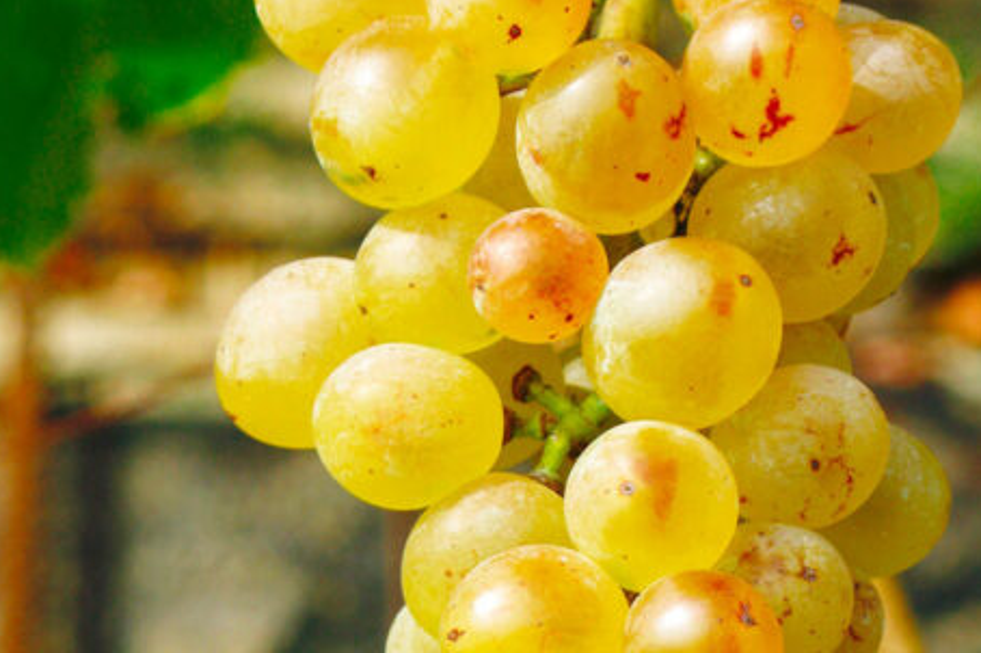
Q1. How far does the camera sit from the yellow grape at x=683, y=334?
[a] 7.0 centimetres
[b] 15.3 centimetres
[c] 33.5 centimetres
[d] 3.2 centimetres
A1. [b] 15.3 centimetres

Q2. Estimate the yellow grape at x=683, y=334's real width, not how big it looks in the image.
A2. 1.6 centimetres

